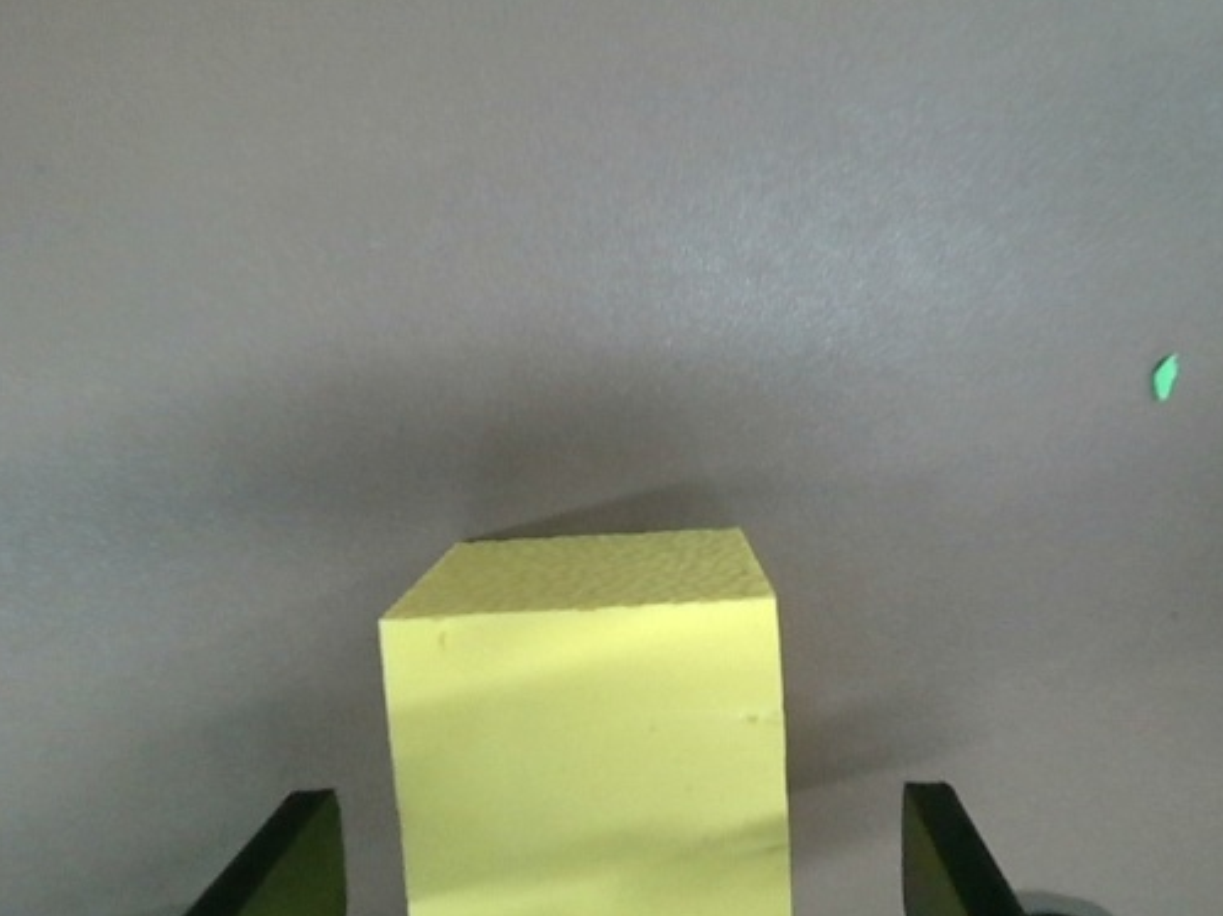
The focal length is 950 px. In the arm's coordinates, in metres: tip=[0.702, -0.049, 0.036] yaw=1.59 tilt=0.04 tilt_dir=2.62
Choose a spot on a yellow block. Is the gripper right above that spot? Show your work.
Yellow block: at (585, 693)
Where the gripper would land: (623, 804)
Gap right in the image ≈ -0.003 m
Gap up in the image ≈ 0.030 m
Image right, in the arm's axes = (cos(yaw), sin(yaw)) = (cos(1.59), sin(1.59)) = (-0.019, 1.000)
Image up, in the arm's axes = (-sin(yaw), cos(yaw)) = (-1.000, -0.019)
Move = gap right × image right + gap up × image up = -0.003 × (-0.019, 1.000) + 0.030 × (-1.000, -0.019) = (-0.030, -0.004) m
New position = tip + move = (0.702, -0.049) + (-0.030, -0.004) = (0.672, -0.053) m
Distance to move = √((-0.030)² + (-0.004)²) = 0.030 m
Lined up (within 0.02 m)? 0.030 ≥ 0.02, so no
